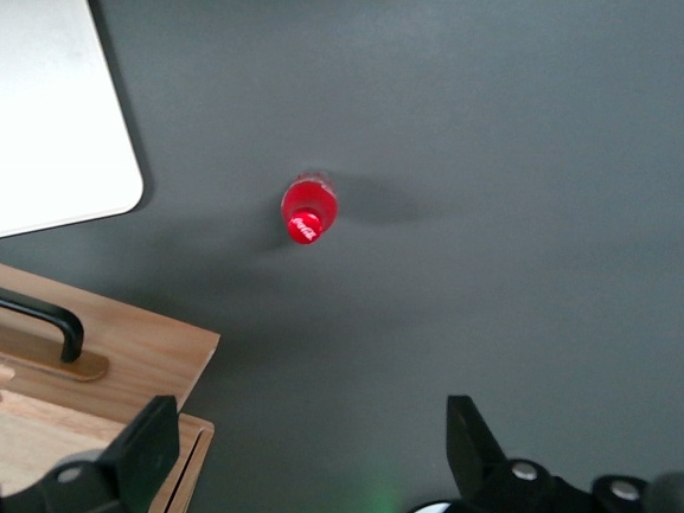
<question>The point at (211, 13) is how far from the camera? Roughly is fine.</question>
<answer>About 470 mm.</answer>
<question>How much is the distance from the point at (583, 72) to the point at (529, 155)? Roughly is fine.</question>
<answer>About 105 mm.</answer>
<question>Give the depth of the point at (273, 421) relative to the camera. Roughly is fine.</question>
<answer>About 626 mm.</answer>
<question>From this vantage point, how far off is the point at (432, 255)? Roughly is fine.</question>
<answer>About 561 mm.</answer>
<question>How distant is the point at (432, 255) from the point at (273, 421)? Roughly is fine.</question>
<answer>About 312 mm.</answer>
